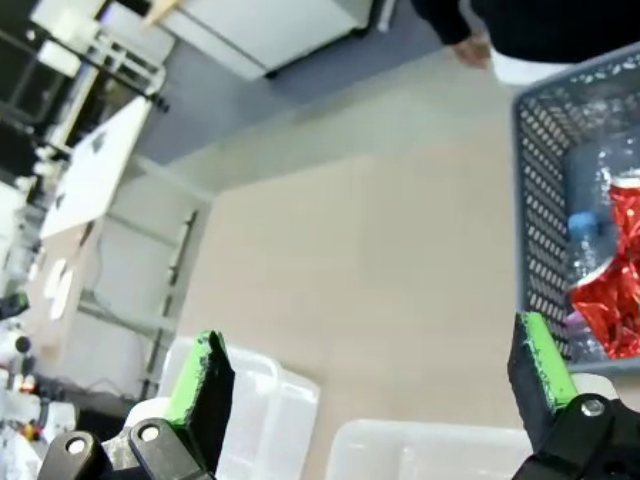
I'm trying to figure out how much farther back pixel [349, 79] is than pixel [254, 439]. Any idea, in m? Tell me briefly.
The front-to-back separation from pixel [254, 439] back to pixel [349, 79] is 1.80 m.

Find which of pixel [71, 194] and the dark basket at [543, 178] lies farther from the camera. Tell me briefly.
Comparing pixel [71, 194] with the dark basket at [543, 178], the object at greater depth is pixel [71, 194].

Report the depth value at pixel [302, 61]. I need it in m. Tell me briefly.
The distance between the lens and pixel [302, 61] is 3.06 m.

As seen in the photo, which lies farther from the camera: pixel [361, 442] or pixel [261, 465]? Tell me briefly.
Out of pixel [361, 442] and pixel [261, 465], the one further from the camera is pixel [261, 465].

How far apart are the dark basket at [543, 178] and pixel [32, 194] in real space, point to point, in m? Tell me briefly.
The Euclidean distance from the dark basket at [543, 178] to pixel [32, 194] measures 5.42 m.

